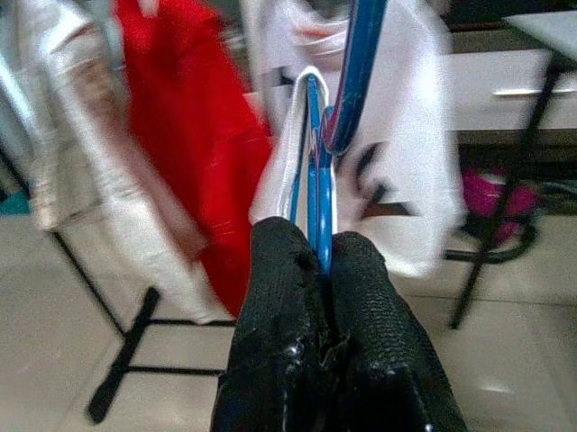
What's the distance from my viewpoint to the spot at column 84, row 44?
40.3 centimetres

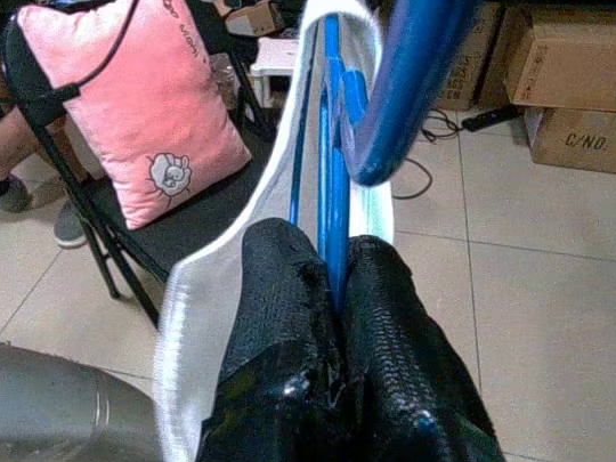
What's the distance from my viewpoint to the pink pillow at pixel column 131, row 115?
77.5 centimetres

